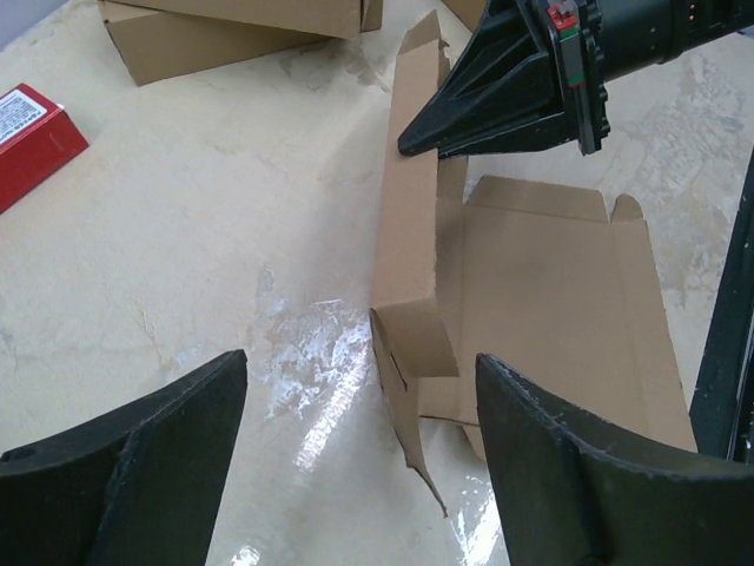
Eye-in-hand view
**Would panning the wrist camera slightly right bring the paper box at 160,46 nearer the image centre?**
no

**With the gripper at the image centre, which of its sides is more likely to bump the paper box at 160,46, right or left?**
left

